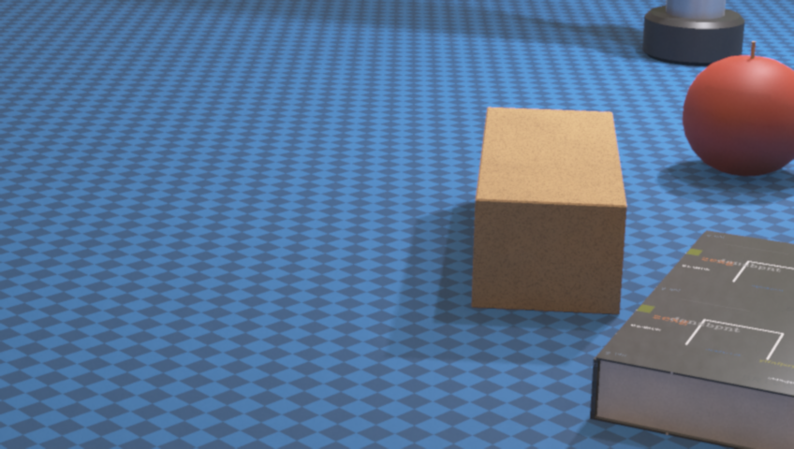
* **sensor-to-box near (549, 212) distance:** 76.4 cm
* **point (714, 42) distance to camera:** 126.6 cm
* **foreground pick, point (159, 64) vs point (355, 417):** point (355, 417)
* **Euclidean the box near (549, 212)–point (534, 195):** 1.4 cm
